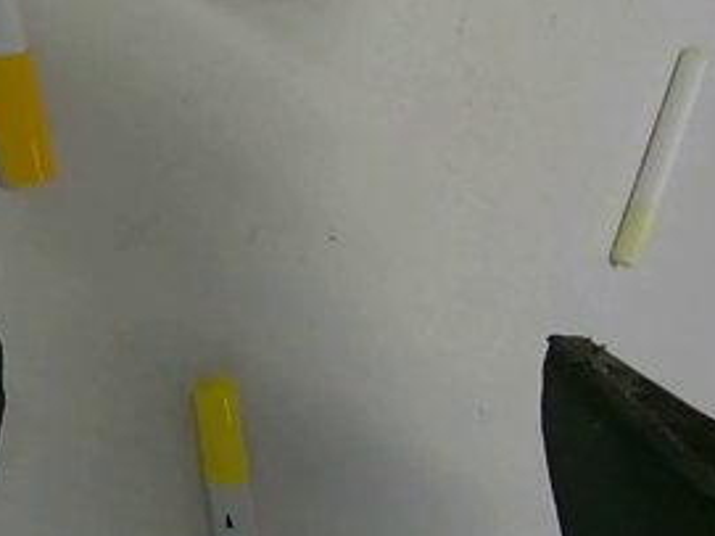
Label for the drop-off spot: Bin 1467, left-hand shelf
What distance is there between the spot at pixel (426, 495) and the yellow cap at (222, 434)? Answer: About 5.4 inches
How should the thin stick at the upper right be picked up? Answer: Grip it gently across its narrow width near the middle, so it stays balanced and isn't squeezed too hard.
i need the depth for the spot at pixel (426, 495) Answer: About 16.3 inches
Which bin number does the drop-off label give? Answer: Bin 1467
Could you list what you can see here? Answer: I can see three white stick-like objects with yellowish or orange-yellow ends on a pale surface, plus a dark shape at the lower right that is probably part of the gripper.
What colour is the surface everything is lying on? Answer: It is a pale greyish white.
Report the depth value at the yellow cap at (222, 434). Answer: About 11.9 inches
